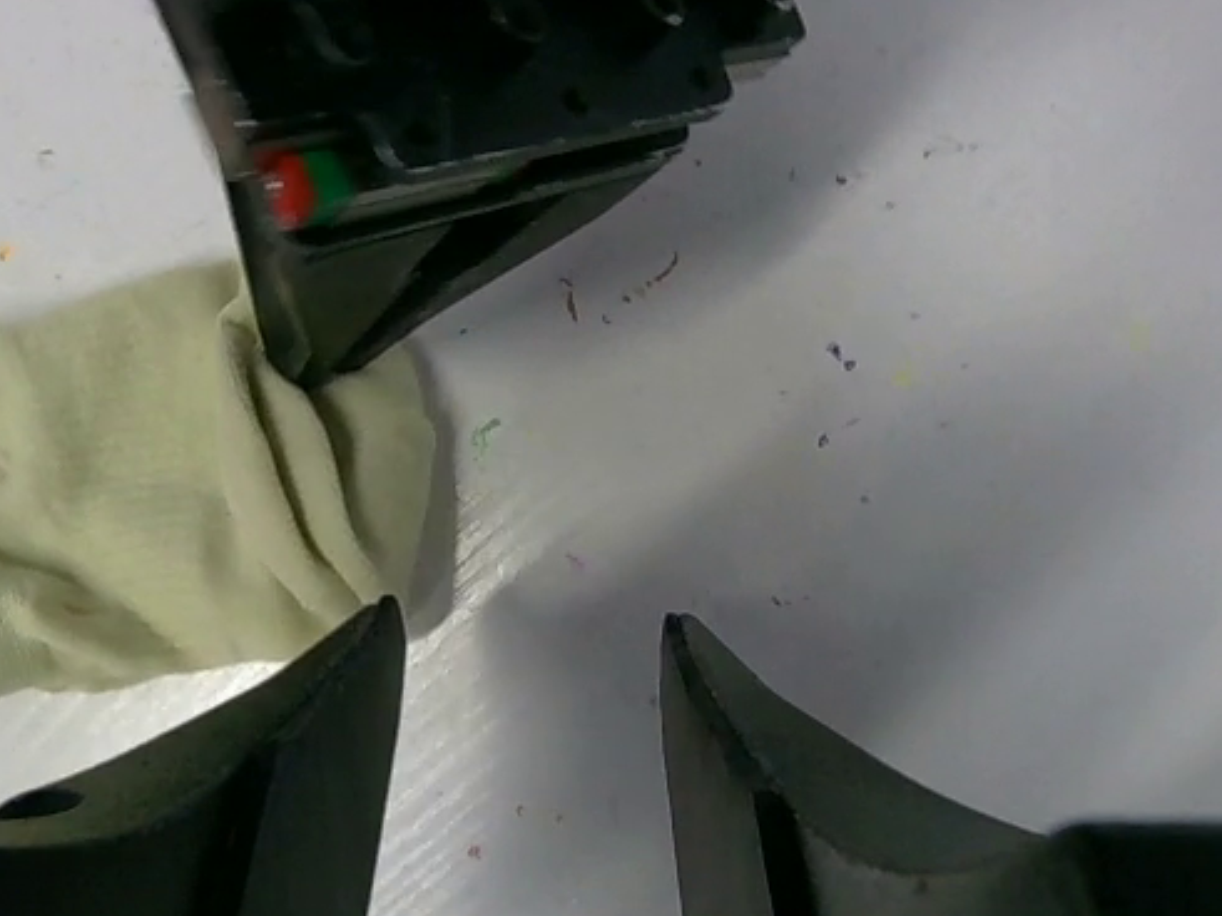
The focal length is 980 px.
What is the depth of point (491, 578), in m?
0.19
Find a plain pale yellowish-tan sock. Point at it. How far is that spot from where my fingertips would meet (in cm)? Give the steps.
Where the fingertips would meet: pixel (530, 632), depth ≈ 14.9 cm
Plain pale yellowish-tan sock: pixel (88, 486), depth ≈ 18.3 cm
Ahead = object depth - fingertip depth = 18.3 - 14.9 = 3.4 cm
Right of the fingertips ≈ -8.5 cm
Down from the fingertips ≈ -2.3 cm
Distance = √(ahead² + right² + down²) = √(3.4² + (-8.5)² + (-2.3)²) = 9.4 cm
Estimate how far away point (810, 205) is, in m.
0.18
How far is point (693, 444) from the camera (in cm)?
18.3
